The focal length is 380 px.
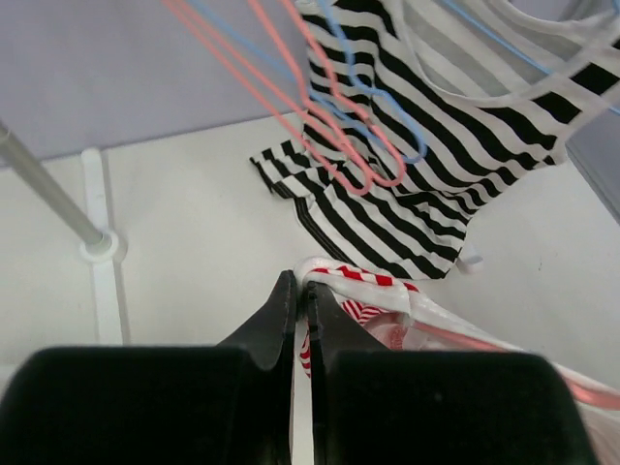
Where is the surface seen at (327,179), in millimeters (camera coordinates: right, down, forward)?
(27, -94, 630)

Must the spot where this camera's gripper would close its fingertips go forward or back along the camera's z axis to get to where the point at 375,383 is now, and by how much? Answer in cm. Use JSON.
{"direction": "back", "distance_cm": 11.4}

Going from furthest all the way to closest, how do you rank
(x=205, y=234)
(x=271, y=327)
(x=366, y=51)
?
1. (x=205, y=234)
2. (x=366, y=51)
3. (x=271, y=327)

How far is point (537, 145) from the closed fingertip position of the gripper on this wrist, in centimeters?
37.2

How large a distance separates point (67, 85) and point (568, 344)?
80.6 centimetres

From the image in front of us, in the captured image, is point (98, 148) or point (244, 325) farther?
point (98, 148)

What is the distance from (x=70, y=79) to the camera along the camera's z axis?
0.53 meters

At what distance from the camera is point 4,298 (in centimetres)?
52.6

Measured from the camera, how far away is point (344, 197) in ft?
2.02

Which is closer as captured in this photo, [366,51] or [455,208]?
[366,51]

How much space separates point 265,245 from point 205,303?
123mm

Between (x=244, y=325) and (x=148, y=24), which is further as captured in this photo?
(x=148, y=24)

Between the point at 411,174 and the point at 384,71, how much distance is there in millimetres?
151

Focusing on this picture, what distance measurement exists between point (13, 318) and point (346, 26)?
589 mm

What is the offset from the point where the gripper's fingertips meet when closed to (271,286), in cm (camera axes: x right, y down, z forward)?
(-5.6, 5.4, 40.4)

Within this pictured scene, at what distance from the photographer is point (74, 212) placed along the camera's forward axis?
1.504 feet

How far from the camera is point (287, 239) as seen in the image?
23.16 inches

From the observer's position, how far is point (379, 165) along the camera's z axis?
608mm

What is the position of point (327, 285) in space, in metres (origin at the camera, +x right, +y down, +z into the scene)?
(0.006, 0.018, 0.137)

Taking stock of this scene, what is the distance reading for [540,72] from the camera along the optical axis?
0.35m

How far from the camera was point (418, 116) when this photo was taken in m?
0.49

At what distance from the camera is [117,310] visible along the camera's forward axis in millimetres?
509

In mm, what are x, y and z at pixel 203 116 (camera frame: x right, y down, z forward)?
(-189, -210, 661)

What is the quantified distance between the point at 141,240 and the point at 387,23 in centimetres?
45.3

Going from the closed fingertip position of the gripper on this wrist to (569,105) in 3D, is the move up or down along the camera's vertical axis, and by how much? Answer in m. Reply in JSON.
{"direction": "up", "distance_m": 0.143}

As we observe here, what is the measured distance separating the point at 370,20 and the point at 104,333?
52.0 centimetres

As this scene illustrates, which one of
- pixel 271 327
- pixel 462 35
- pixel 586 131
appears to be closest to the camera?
pixel 271 327
